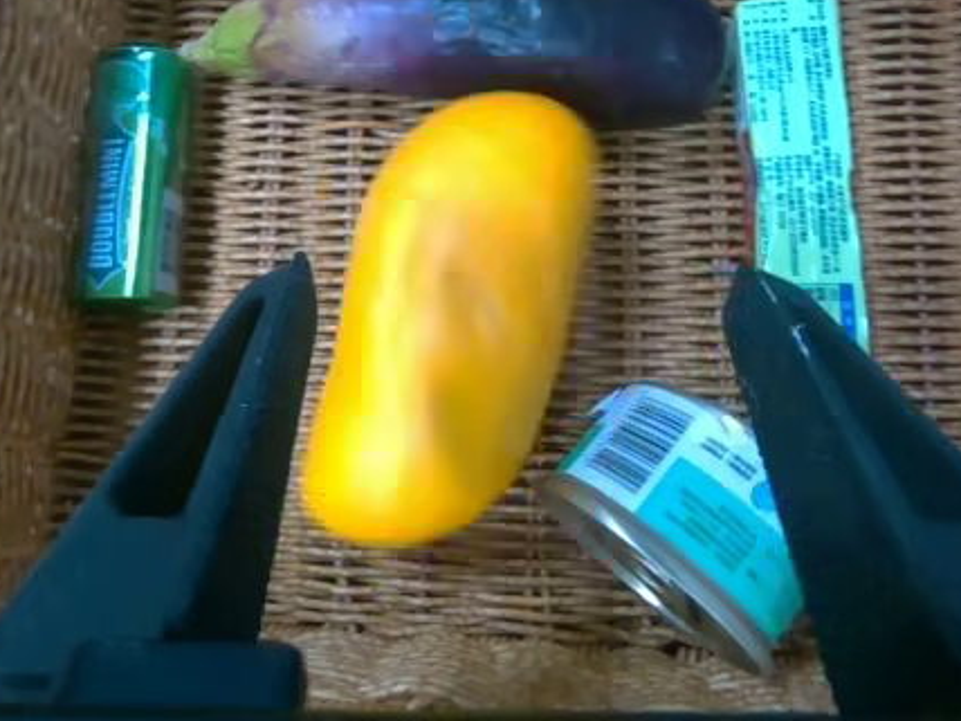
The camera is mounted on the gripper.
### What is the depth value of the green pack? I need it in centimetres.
approx. 22.4 cm

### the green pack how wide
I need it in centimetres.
approx. 2.9 cm

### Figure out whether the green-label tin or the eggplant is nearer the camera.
the green-label tin

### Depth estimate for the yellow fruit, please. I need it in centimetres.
approx. 16.8 cm

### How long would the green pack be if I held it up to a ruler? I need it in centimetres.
approx. 8.5 cm

